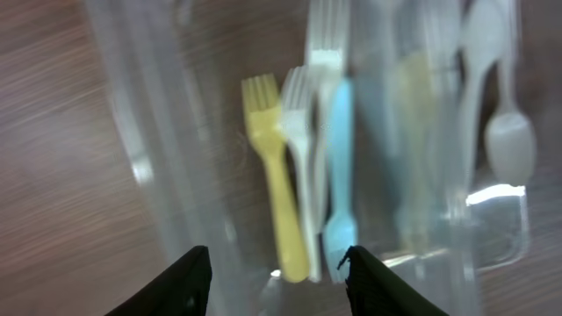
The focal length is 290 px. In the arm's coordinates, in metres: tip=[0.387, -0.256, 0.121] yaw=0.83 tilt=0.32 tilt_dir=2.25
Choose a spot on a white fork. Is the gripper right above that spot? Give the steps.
White fork: at (297, 89)
Going straight down, the gripper lands at: (272, 181)
Error right in the picture: about 0.018 m
Error up in the picture: about 0.069 m
Picture right, in the arm's axes = (cos(yaw), sin(yaw)) = (cos(0.83), sin(0.83)) = (0.675, 0.738)
Picture up, in the arm's axes = (-sin(yaw), cos(yaw)) = (-0.738, 0.675)
Move = error right * picture right + error up * picture up = 0.018 * (0.675, 0.738) + 0.069 * (-0.738, 0.675) = (-0.039, 0.060) m
New position = tip + move = (0.387, -0.256) + (-0.039, 0.060) = (0.348, -0.196) m
Length of the move = sqrt((-0.039)^2 + 0.060^2) = 0.072 m
Lined up (within 0.02 m)? 0.072 >= 0.02, so no
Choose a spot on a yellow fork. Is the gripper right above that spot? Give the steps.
Yellow fork: at (260, 96)
Going straight down, the gripper lands at: (272, 181)
Error right in the picture: about -0.009 m
Error up in the picture: about 0.063 m
Picture right, in the arm's axes = (cos(yaw), sin(yaw)) = (cos(0.83), sin(0.83)) = (0.675, 0.738)
Picture up, in the arm's axes = (-sin(yaw), cos(yaw)) = (-0.738, 0.675)
Move = error right * picture right + error up * picture up = -0.009 * (0.675, 0.738) + 0.063 * (-0.738, 0.675) = (-0.053, 0.036) m
New position = tip + move = (0.387, -0.256) + (-0.053, 0.036) = (0.334, -0.220) m
Length of the move = sqrt((-0.053)^2 + 0.036^2) = 0.064 m
Lined up (within 0.02 m)? 0.064 >= 0.02, so no
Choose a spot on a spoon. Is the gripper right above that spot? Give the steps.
Spoon: at (483, 42)
Going straight down, the gripper lands at: (272, 181)
Error right in the picture: about 0.161 m
Error up in the picture: about 0.108 m
Picture right, in the arm's axes = (cos(yaw), sin(yaw)) = (cos(0.83), sin(0.83)) = (0.675, 0.738)
Picture up, in the arm's axes = (-sin(yaw), cos(yaw)) = (-0.738, 0.675)
Move = error right * picture right + error up * picture up = 0.161 * (0.675, 0.738) + 0.108 * (-0.738, 0.675) = (0.029, 0.192) m
New position = tip + move = (0.387, -0.256) + (0.029, 0.192) = (0.416, -0.064) m
Length of the move = sqrt(0.029^2 + 0.192^2) = 0.194 m
Lined up (within 0.02 m)? 0.194 >= 0.02, so no
